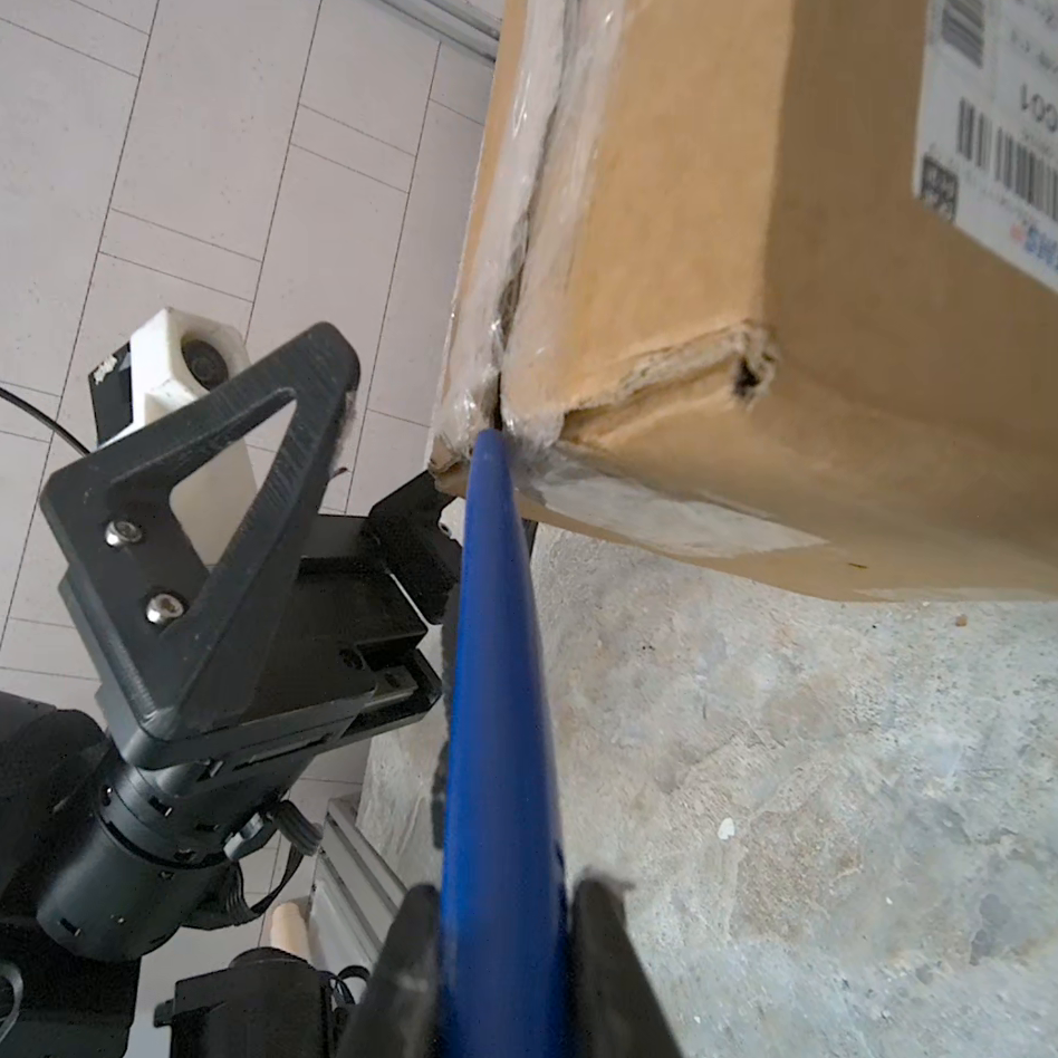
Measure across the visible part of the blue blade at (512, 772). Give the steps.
Actual span ≈ 1.3 cm
Opposite edges: (447, 776), (553, 771)
Span in pixels = √((553 - 447)² + (776 - 771)²) = 106 px
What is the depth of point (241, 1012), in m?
0.36
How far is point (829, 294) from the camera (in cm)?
9.5
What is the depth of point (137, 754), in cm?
15.1
